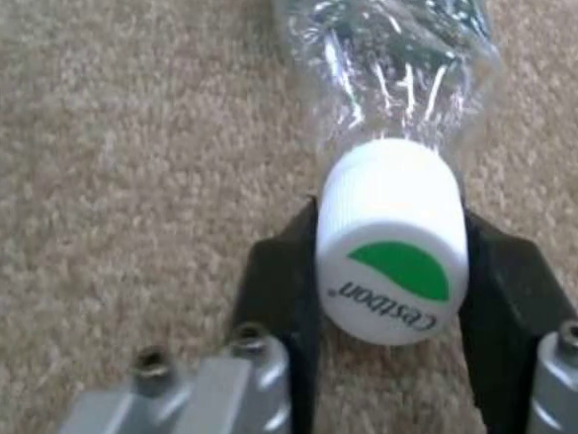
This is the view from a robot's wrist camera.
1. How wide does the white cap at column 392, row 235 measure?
It's about 3.2 centimetres across.
